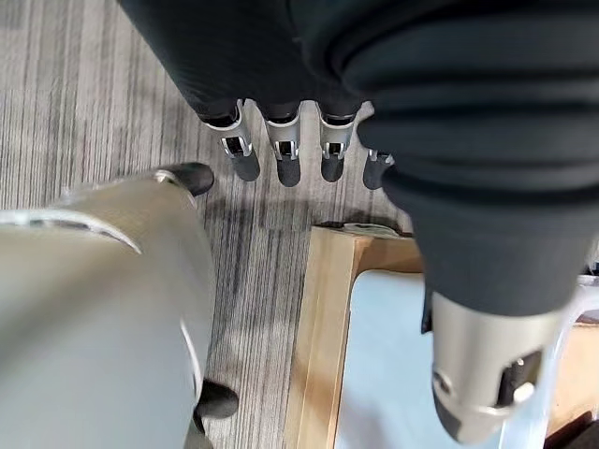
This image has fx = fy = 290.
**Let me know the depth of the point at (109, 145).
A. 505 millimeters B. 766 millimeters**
A

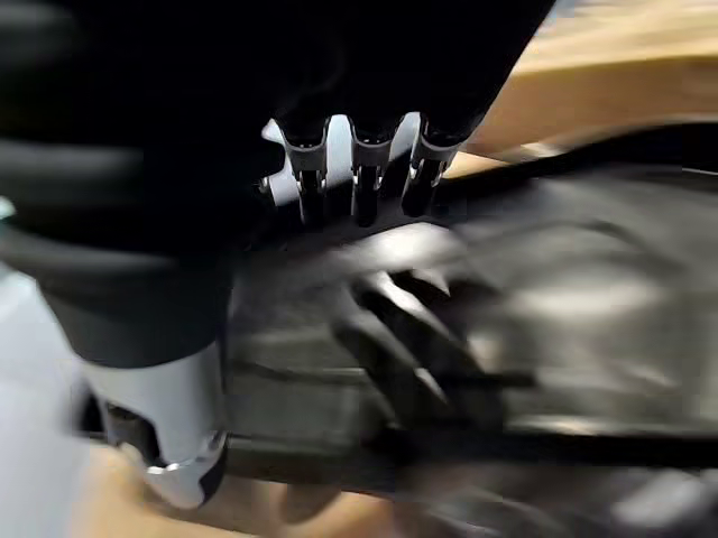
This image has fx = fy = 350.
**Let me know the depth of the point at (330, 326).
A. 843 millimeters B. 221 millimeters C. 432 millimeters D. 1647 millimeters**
B

